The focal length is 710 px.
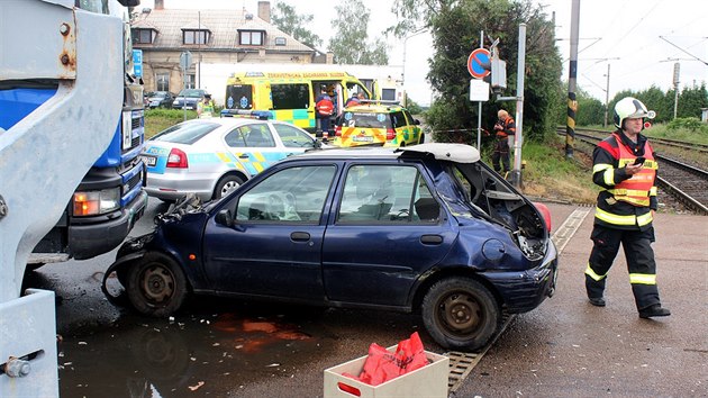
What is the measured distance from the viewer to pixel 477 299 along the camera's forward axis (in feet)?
17.1

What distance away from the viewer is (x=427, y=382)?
3523mm

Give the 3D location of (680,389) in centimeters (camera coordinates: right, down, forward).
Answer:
(215, 126, 471)

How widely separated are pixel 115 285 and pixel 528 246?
395 centimetres

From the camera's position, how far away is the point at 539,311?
6410 millimetres

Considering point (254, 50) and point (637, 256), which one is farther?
point (254, 50)

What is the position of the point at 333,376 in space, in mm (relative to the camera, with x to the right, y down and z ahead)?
(-99, 840, 3391)

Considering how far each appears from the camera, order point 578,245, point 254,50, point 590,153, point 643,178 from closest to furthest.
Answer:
point 643,178, point 578,245, point 590,153, point 254,50

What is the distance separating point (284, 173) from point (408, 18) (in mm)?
28437

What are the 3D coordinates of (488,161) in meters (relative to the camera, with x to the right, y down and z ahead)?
(3.59, -1.01, 19.06)

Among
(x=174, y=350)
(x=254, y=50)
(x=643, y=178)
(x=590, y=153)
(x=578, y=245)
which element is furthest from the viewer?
(x=254, y=50)

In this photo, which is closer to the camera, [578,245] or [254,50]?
[578,245]

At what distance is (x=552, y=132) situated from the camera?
28.1 metres

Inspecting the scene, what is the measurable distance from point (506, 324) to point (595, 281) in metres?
1.17

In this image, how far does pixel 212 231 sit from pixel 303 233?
79 centimetres

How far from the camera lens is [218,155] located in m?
10.8

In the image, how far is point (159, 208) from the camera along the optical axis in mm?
11453

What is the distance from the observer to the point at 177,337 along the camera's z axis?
18.1 ft

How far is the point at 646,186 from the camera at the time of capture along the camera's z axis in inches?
245

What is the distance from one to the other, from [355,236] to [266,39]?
59420mm

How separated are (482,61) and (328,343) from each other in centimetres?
945

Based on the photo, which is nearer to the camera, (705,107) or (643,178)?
(643,178)

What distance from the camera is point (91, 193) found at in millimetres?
5199
